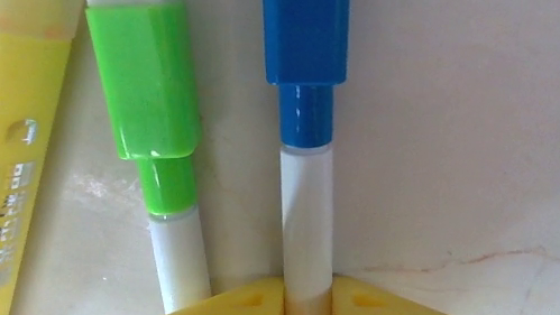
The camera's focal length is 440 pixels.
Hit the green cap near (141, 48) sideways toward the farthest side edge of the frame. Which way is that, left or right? right
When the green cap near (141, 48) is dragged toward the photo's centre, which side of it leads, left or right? right
